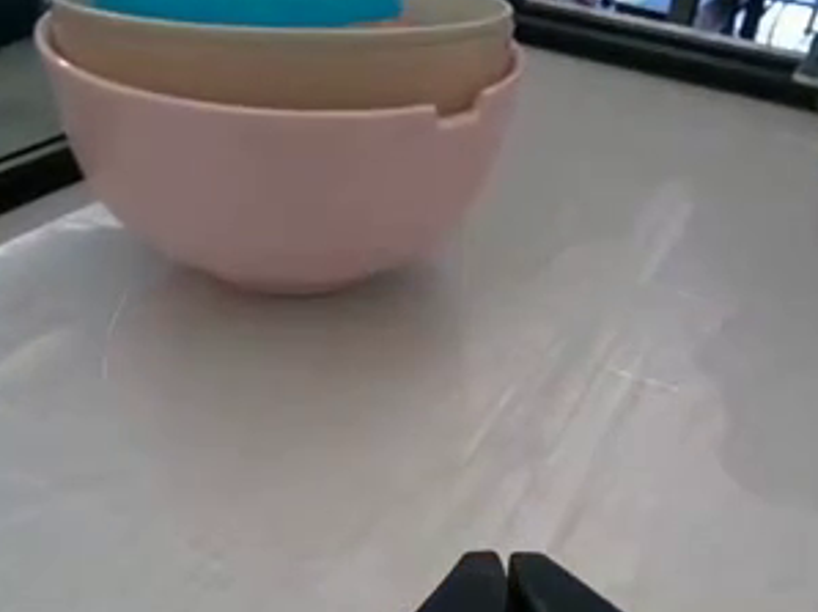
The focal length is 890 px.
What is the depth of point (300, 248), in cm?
32.1
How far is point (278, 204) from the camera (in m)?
0.30
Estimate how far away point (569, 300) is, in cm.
40.8
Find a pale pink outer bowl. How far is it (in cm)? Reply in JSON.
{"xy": [278, 187], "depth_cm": 29.8}
